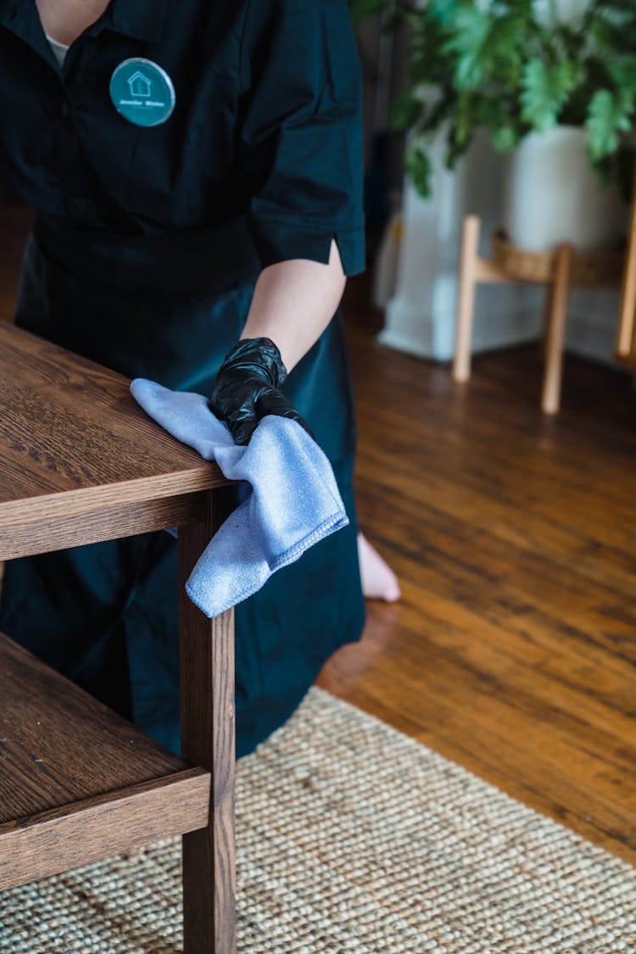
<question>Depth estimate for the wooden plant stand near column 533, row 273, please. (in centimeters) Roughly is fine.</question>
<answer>Depth: 380cm.</answer>
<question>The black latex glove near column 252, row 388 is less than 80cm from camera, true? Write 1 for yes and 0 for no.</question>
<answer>0</answer>
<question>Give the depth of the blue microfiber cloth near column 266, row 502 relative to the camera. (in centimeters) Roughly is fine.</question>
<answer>About 174cm from the camera.</answer>
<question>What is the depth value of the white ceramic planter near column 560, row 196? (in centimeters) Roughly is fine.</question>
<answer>Somewhere near 374cm.</answer>
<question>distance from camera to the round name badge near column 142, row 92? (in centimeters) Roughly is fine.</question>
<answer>211cm or so.</answer>
